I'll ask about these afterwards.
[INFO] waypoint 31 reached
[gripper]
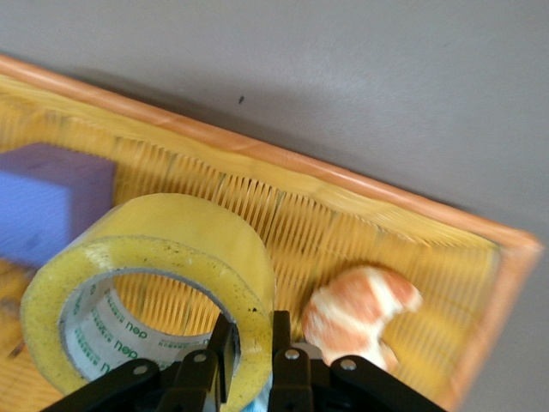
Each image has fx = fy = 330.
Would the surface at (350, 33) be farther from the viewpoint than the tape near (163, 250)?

yes

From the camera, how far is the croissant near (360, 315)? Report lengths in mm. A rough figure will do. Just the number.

235

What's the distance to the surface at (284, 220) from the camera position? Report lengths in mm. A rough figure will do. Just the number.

258

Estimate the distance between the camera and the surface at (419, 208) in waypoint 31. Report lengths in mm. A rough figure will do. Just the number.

183

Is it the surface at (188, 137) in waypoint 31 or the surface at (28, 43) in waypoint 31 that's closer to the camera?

surface at (188, 137) in waypoint 31

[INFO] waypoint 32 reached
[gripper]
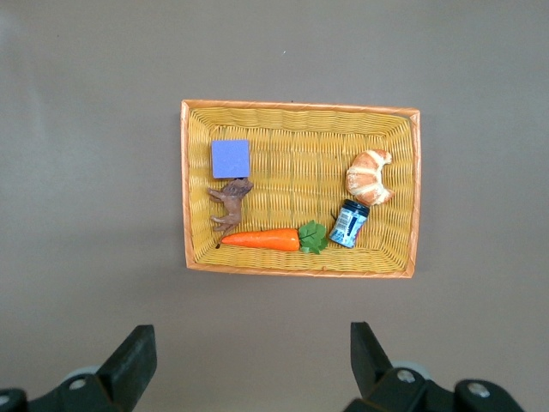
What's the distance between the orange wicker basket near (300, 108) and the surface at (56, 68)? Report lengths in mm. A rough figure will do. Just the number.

448

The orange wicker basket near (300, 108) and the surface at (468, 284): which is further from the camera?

surface at (468, 284)

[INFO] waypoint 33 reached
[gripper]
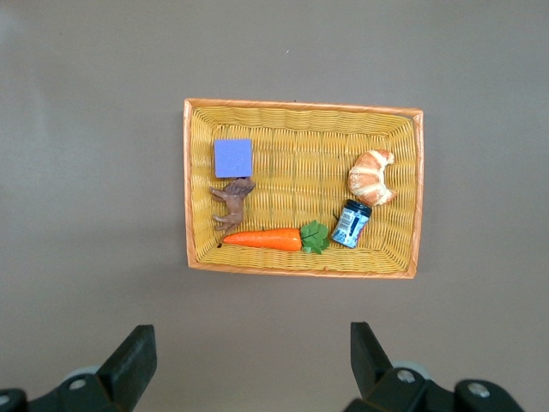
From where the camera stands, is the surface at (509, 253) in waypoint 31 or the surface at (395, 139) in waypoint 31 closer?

surface at (509, 253) in waypoint 31

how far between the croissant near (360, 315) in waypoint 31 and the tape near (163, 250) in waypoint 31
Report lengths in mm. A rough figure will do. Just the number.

162

